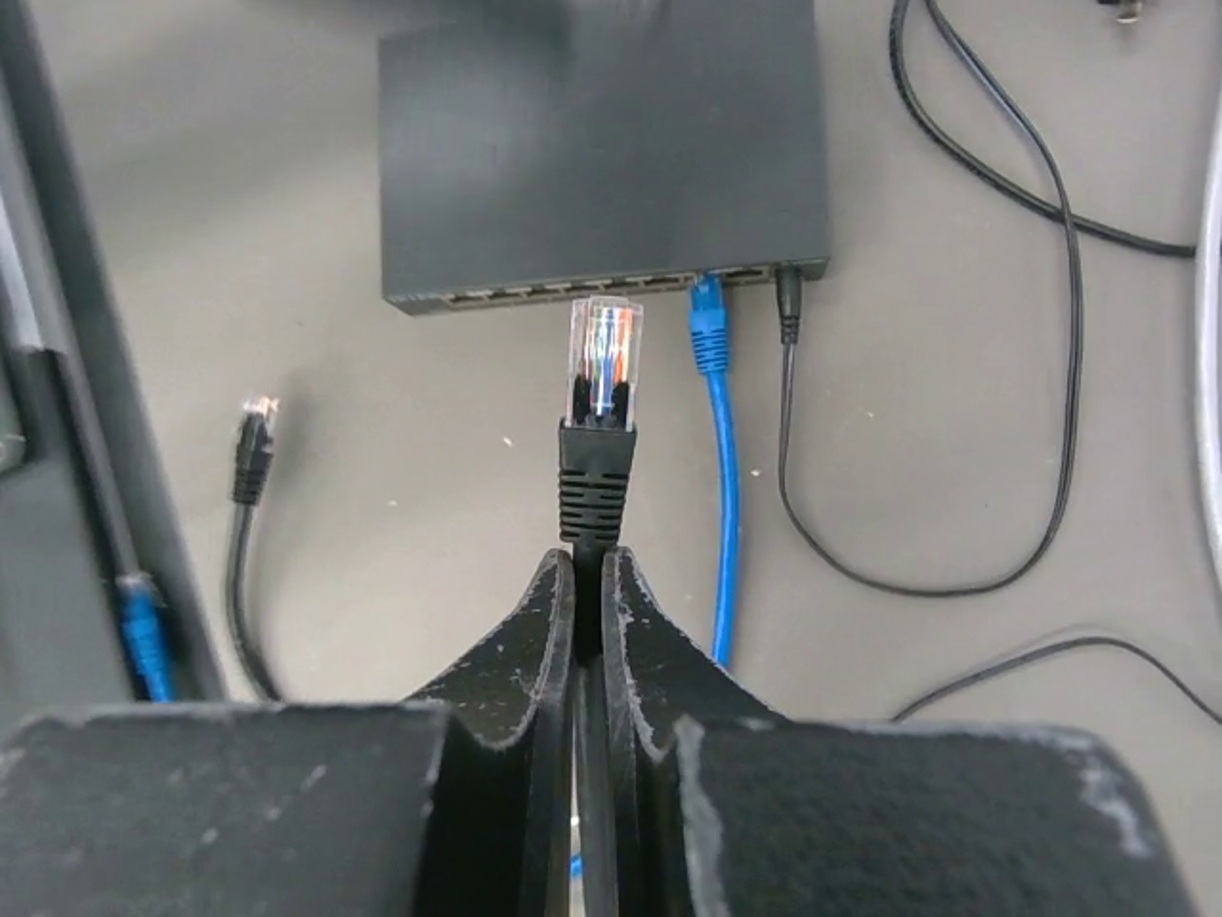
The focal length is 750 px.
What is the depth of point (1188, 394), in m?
0.250
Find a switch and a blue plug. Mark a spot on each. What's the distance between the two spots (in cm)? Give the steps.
Switch: at (602, 144), depth ≈ 26.1 cm
Blue plug: at (711, 344), depth ≈ 26.0 cm
Gap in the image plane ≈ 8.0 cm
Depth gap = 26.1 - 26.0 = 0.1 cm
Distance = √(gap in the image plane² + depth gap²) = √(8.0² + 0.1²) = 8.0 cm
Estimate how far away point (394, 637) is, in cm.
28.6
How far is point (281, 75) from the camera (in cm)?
30.9
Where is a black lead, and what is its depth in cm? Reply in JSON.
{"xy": [787, 295], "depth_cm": 25.8}
